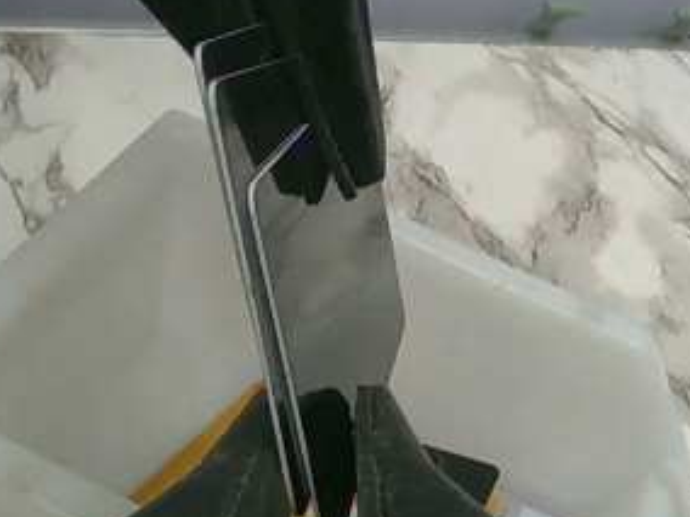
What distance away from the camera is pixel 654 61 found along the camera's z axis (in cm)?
53.6

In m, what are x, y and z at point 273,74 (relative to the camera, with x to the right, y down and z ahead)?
(-0.010, -0.026, 0.136)

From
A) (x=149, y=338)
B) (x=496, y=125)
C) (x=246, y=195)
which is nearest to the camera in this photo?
(x=246, y=195)

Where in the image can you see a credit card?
(321, 280)

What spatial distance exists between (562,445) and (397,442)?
0.158 m

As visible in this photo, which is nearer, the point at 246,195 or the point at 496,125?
the point at 246,195

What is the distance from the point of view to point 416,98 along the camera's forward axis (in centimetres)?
44.8

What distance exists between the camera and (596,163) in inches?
17.47

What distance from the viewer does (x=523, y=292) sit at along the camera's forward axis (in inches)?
9.44

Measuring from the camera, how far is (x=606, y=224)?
409mm

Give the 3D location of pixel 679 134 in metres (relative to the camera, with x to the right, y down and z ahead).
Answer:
(0.170, -0.063, 0.482)

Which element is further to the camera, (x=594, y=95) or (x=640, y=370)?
(x=594, y=95)

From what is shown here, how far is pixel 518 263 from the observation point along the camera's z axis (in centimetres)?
37.6

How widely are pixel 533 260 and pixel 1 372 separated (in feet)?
0.768

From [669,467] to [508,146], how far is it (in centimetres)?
21.2

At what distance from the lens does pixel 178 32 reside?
0.446ft

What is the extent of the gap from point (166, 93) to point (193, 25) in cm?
27.5

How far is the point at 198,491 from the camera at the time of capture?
101 mm
